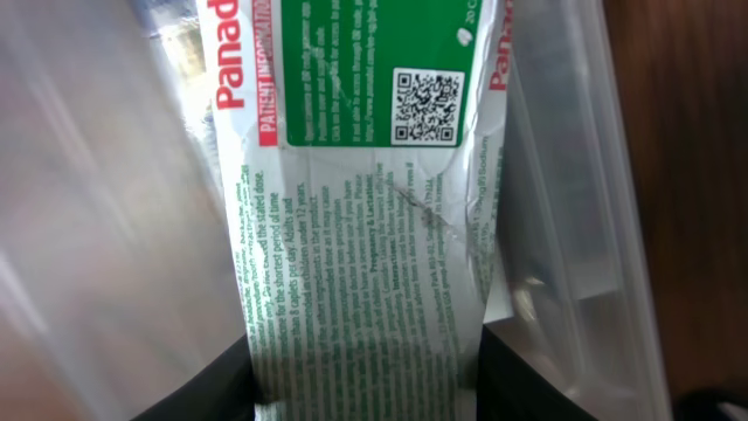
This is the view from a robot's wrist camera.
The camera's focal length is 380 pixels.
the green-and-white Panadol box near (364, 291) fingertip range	3.2 cm.
